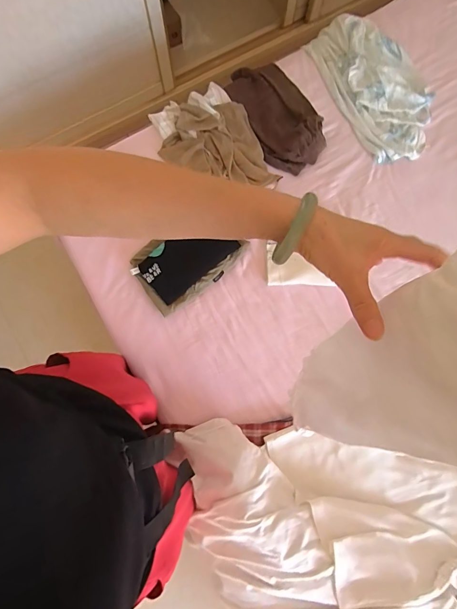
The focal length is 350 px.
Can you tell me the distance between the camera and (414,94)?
103.7 cm

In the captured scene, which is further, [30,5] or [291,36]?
[291,36]

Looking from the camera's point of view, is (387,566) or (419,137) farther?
(419,137)

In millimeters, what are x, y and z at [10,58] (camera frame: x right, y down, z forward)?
(-655, -738, 1043)

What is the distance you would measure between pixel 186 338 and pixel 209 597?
3.020ft

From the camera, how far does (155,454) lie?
0.428 meters

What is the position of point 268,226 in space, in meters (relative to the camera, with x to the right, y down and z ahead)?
(0.033, -0.066, 0.295)

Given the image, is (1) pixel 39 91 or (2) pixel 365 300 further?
(1) pixel 39 91

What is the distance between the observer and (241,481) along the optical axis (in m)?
0.715

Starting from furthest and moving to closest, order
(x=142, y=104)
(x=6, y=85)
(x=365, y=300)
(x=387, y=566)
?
1. (x=142, y=104)
2. (x=6, y=85)
3. (x=387, y=566)
4. (x=365, y=300)

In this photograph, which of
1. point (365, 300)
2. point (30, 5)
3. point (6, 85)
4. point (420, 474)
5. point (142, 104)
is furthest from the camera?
point (142, 104)

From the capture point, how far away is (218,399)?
0.865 m

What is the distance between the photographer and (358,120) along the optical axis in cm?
101.9

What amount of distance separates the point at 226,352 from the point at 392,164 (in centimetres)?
70.4

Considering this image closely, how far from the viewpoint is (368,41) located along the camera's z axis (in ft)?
3.490

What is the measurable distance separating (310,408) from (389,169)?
2.636 feet

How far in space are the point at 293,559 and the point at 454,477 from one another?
41.8 centimetres

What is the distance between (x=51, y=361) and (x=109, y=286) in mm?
438

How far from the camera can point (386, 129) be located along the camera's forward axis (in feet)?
3.294

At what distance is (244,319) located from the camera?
2.966 ft

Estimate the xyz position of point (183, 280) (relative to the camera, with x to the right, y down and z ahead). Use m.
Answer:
(-0.115, -0.060, 0.891)

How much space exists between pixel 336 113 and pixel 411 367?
1.001 metres

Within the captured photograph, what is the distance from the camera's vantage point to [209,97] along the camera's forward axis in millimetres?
1029
